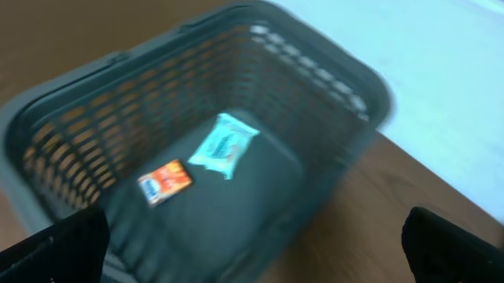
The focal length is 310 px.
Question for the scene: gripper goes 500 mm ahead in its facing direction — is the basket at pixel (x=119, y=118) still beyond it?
no
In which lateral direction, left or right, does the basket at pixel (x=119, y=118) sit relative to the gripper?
left
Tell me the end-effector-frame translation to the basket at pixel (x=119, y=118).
191 mm to the left, 125 mm down, 319 mm forward
